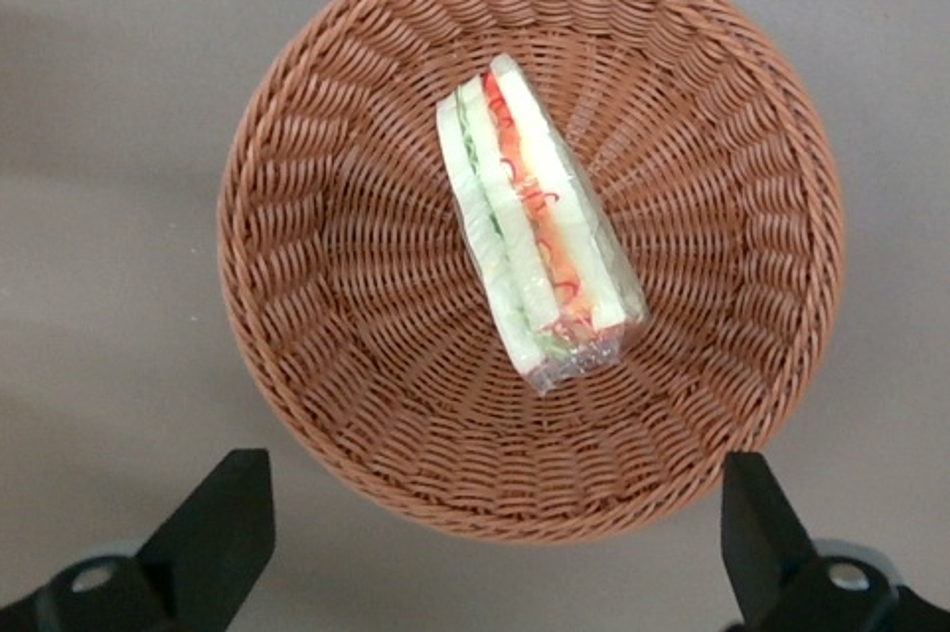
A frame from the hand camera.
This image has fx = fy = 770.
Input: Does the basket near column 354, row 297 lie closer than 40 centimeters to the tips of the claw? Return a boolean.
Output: true
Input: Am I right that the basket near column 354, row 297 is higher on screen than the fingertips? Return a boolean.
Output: true
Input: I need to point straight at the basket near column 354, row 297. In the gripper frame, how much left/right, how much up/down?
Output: 9.6 centimeters left, then 3.0 centimeters down
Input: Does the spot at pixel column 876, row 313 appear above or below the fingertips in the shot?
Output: above
